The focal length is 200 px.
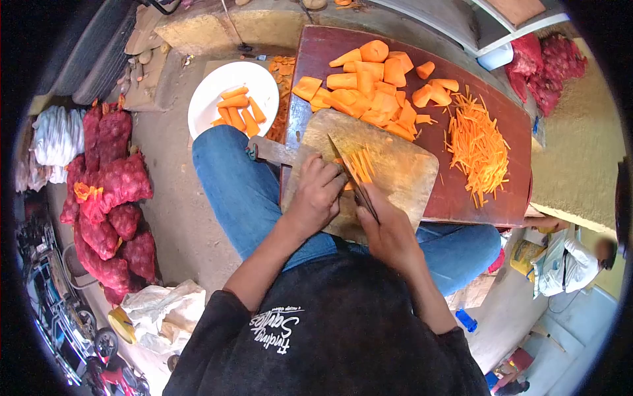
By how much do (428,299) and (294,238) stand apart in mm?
261

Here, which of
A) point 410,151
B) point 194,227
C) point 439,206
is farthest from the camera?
point 194,227

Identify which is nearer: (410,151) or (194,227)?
(410,151)

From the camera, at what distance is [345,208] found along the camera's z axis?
40.0cm

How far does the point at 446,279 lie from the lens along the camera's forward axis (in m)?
0.413

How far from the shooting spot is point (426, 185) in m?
0.399

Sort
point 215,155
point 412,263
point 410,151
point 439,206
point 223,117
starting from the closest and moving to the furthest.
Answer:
point 412,263 → point 215,155 → point 410,151 → point 439,206 → point 223,117

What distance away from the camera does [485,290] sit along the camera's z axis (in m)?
1.041

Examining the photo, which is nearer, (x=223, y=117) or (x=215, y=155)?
(x=215, y=155)

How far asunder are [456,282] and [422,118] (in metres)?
0.408

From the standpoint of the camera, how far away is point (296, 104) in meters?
0.379

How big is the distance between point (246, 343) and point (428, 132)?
52.0cm

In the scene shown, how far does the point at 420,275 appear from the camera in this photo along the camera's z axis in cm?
29.1

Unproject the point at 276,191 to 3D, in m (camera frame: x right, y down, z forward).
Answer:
(-0.101, -0.035, 0.420)

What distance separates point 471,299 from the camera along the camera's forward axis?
3.432ft

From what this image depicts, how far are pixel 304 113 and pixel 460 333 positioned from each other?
0.548m

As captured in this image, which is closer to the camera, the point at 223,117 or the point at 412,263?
the point at 412,263

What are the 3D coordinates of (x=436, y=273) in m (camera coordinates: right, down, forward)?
(0.277, 0.161, 0.424)

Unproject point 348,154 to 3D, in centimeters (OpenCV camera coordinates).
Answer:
(4.7, -10.1, 37.5)

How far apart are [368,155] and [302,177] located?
0.139 meters

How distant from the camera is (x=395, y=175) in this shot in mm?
392

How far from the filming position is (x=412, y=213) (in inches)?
16.06

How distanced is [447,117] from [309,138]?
0.346m
